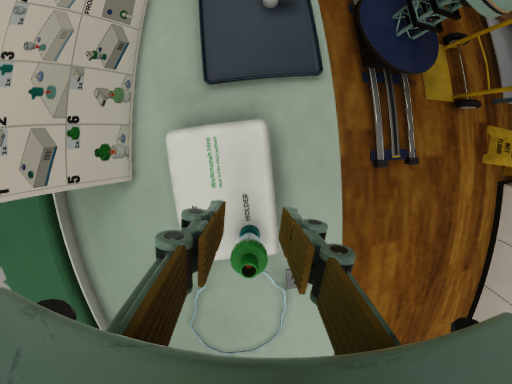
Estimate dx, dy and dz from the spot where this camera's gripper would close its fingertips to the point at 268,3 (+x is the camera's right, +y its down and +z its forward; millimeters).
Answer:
(26, -388, 166)

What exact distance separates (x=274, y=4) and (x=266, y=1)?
0.060 feet

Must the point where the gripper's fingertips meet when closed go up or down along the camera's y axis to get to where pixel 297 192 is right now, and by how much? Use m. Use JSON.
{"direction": "up", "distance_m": 0.030}

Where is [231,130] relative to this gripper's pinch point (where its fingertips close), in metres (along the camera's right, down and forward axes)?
(-0.033, -0.121, 0.148)

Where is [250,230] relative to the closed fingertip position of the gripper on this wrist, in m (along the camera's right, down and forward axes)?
(-0.006, 0.027, 0.168)

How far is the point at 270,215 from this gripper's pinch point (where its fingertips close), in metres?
0.176

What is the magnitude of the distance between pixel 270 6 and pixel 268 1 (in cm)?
1.8

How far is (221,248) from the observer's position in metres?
0.381

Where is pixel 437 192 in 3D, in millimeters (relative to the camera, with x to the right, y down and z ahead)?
(1192, 3, 1287)

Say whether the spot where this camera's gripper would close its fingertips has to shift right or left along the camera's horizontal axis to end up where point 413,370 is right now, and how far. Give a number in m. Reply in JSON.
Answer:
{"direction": "right", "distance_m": 0.025}

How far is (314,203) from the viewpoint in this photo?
0.460 metres

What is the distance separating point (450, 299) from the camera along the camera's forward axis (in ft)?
4.844

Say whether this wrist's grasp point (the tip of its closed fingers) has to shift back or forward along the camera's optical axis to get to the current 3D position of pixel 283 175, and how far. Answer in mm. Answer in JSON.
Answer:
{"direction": "forward", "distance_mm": 251}

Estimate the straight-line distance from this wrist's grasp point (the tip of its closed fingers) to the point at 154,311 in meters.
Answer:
0.134

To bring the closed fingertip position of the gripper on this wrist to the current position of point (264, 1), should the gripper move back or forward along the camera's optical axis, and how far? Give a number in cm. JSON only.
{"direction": "forward", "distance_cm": 16.6}

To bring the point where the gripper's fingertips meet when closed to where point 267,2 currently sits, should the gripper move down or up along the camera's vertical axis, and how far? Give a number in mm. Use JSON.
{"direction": "up", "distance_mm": 388}

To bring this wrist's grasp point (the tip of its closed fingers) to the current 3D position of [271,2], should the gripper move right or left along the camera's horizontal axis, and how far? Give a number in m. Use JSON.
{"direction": "right", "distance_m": 0.031}

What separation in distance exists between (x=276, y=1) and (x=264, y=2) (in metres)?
0.024

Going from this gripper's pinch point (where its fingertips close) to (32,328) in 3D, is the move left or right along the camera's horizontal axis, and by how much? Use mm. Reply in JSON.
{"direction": "left", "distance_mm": 30}

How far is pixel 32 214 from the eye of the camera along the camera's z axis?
1.203 feet
